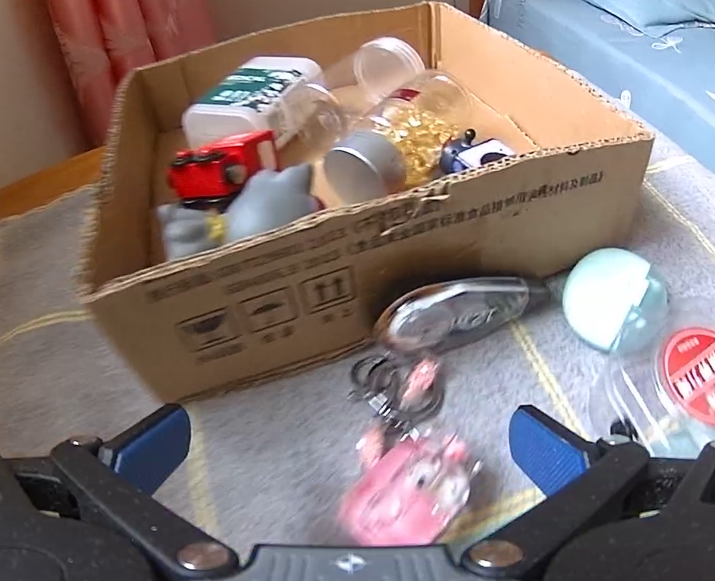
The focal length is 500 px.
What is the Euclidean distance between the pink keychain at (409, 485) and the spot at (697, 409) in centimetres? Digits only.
10.7
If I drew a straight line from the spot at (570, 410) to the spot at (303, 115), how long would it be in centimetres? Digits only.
23.5
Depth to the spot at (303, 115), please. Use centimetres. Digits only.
30.7
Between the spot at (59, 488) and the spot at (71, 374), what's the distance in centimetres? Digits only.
16.6
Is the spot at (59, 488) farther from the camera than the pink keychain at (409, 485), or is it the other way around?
pink keychain at (409, 485)
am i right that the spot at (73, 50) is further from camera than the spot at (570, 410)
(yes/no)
Yes
